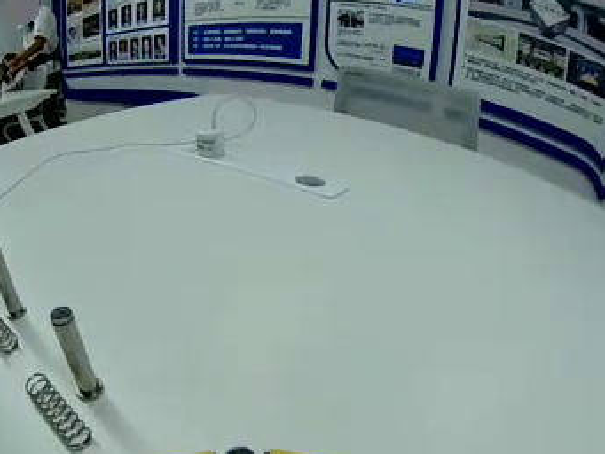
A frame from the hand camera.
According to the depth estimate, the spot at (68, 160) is 52 centimeters from the camera.
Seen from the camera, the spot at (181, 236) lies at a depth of 33 centimeters.
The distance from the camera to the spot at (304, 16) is 212 centimeters.
